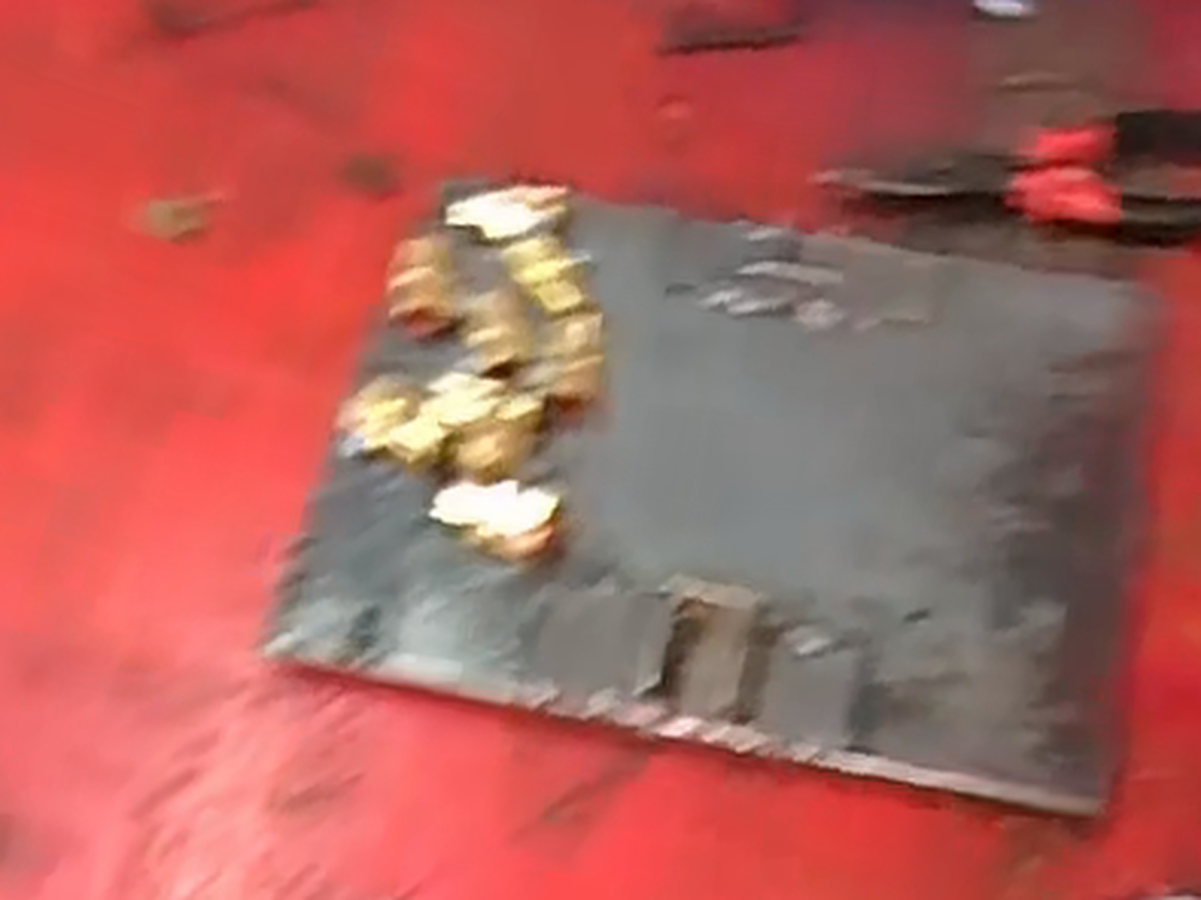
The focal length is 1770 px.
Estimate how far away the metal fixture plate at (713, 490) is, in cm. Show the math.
Endpoints: (346, 401), (1140, 551)
Actual size ≈ 25.8 cm
Size in pixels = √((1140 - 346)² + (551 - 401)²) = 808 px
Depth = focal length × actual size / size in pixels = 1770 × 25.8 / 808 = 56.5 cm
